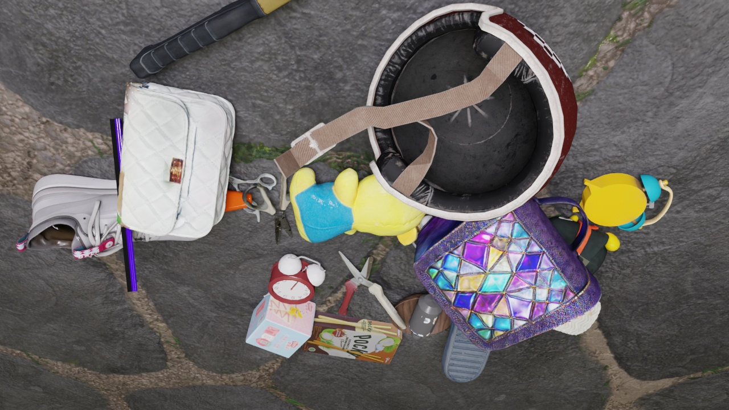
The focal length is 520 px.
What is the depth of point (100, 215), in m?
0.744
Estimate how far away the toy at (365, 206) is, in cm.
77.7
